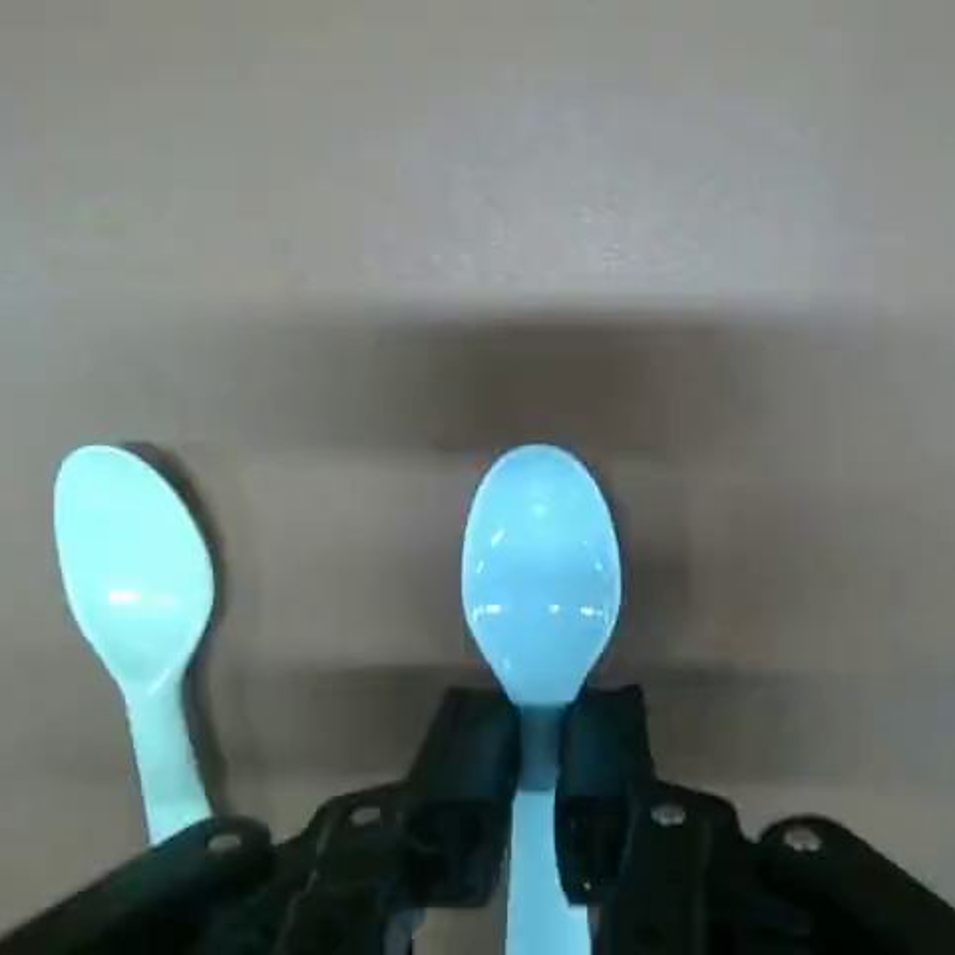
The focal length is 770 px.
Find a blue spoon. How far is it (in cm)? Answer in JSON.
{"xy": [134, 558], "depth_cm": 16.4}
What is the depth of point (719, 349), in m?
0.159
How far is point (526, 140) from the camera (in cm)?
15.0
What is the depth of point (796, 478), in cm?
16.4
